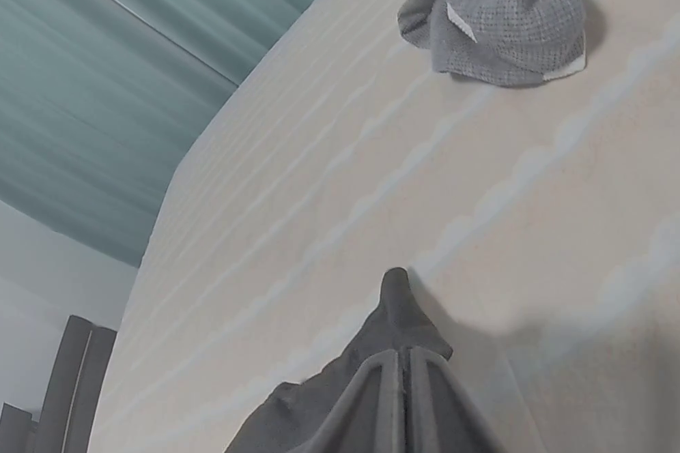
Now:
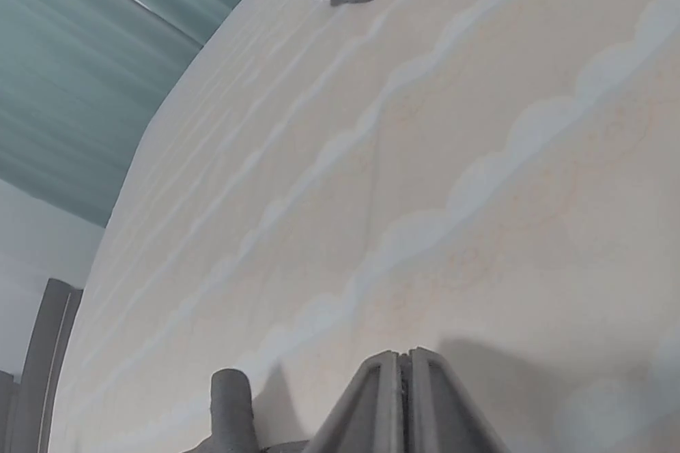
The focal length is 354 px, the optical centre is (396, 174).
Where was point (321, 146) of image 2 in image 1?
[536, 314]
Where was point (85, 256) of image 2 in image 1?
[114, 293]
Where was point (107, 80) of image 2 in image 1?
[136, 119]
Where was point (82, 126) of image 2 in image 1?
[109, 164]
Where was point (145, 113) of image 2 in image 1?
[174, 153]
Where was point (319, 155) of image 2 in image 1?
[537, 329]
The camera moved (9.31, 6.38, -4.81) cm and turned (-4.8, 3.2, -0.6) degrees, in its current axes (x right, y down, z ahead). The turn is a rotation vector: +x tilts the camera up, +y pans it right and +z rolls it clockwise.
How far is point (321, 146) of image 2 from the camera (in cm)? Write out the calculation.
Same point in image 1: (536, 314)
Lens distortion: too large to triangulate
Depth: about 19.5 cm
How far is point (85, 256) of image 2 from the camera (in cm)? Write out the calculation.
Same point in image 1: (114, 293)
Lens distortion: too large to triangulate
Depth: about 182.9 cm
